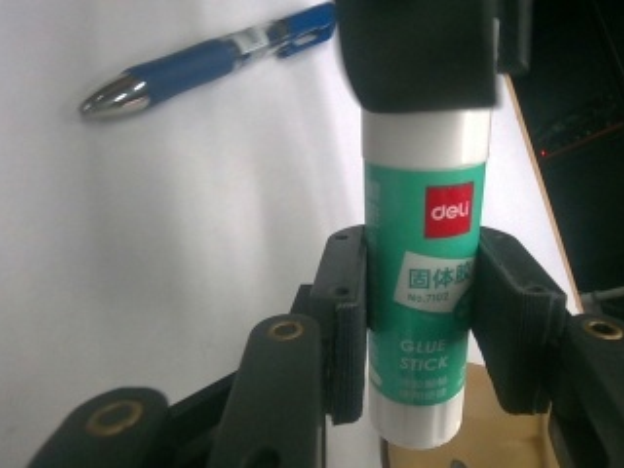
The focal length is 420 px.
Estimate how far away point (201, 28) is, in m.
0.151
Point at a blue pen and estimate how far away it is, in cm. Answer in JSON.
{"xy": [151, 82], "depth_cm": 11.8}
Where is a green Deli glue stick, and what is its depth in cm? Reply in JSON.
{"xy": [424, 147], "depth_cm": 7.6}
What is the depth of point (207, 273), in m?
0.123
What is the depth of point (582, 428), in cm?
6.6
